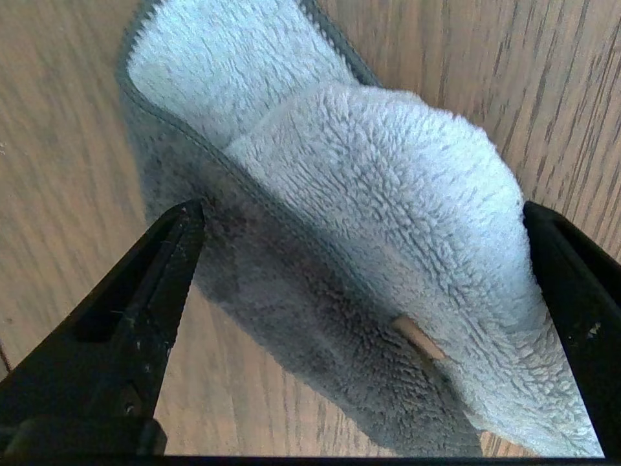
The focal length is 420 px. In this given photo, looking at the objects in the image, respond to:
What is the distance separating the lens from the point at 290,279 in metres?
0.13

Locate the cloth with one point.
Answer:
(378, 219)

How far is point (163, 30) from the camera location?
0.12 meters

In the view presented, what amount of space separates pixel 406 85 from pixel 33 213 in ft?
0.46

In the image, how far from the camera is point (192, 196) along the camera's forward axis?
0.13 metres

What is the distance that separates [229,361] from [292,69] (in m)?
0.12

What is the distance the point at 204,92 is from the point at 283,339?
0.08 m

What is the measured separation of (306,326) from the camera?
136mm

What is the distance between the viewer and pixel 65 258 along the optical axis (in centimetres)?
16.5

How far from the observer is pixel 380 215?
0.353 ft

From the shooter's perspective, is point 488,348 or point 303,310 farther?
point 303,310

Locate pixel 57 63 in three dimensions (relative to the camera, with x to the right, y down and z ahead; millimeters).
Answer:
(-77, -51, 131)

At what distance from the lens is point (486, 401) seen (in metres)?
0.12

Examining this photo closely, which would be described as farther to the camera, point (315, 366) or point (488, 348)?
point (315, 366)

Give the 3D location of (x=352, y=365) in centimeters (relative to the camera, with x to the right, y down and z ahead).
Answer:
(1.3, 4.2, 13.2)

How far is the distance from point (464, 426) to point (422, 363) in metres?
0.03

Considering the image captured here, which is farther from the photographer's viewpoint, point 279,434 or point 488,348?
point 279,434

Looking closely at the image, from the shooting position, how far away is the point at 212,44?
0.395ft
